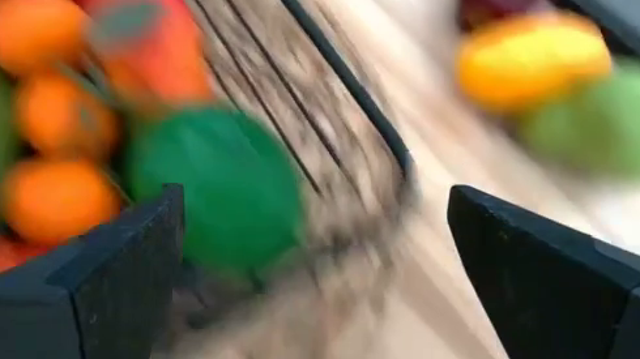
If the gripper moved sideways into the green pear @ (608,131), which side of the gripper, right or left, would lead into the contact, as the camera sees it?
a: right b: left
-> a
If a conveyor moved the green pear sideways until it reached the gripper, would it carry the green pear right or left in the camera image?
a: right b: left
-> b
